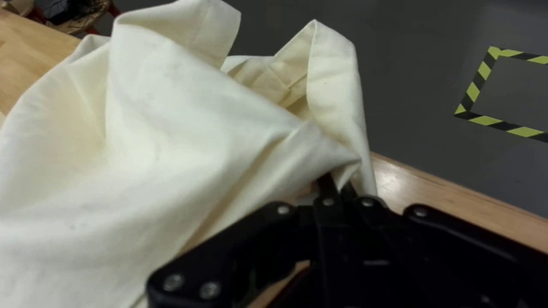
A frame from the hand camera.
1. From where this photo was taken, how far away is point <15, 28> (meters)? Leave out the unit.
0.70
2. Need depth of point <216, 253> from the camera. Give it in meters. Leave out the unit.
0.09
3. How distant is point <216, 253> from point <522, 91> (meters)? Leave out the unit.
1.63
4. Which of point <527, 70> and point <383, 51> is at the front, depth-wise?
point <527, 70>
